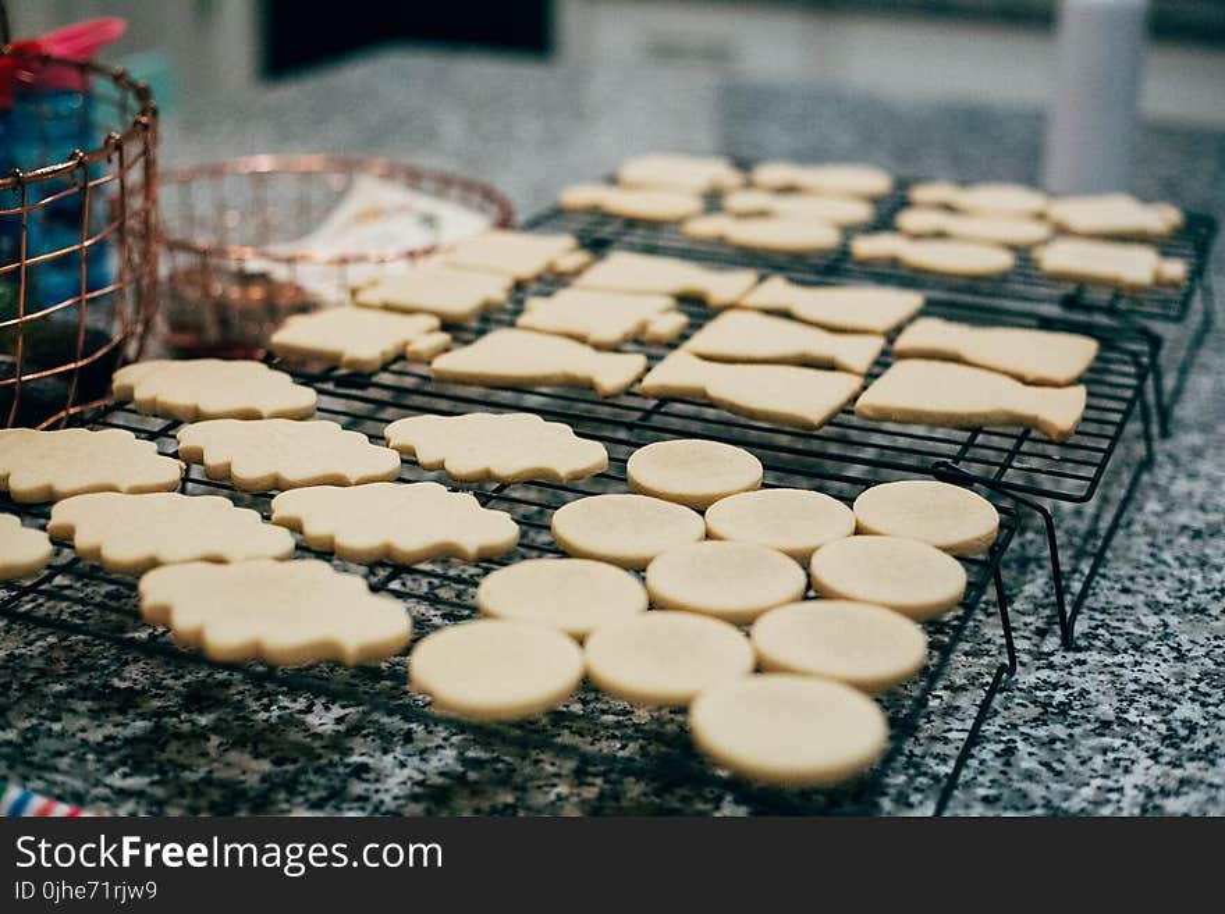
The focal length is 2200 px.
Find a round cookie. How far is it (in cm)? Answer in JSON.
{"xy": [789, 729], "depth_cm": 74.7}
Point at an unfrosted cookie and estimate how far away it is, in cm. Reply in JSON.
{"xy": [273, 612], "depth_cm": 79.3}
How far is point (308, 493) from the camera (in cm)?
88.9
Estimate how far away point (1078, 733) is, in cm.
83.2
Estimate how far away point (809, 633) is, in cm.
80.0
